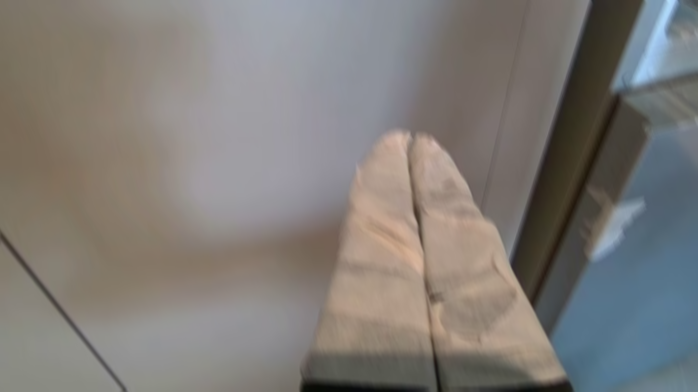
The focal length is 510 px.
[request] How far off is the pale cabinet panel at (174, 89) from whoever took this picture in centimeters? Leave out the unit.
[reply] 36.3
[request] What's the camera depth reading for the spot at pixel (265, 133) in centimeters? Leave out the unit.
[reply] 41.5
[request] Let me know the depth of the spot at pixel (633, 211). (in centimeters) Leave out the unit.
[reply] 55.7
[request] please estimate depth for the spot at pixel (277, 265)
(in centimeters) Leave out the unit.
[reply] 53.7
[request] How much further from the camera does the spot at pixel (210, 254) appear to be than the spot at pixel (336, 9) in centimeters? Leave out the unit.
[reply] 13.8
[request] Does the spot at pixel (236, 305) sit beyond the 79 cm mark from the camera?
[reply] no
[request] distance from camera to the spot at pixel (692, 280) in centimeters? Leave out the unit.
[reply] 76.7
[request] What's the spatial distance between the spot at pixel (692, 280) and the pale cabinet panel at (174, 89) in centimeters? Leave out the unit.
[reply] 79.2
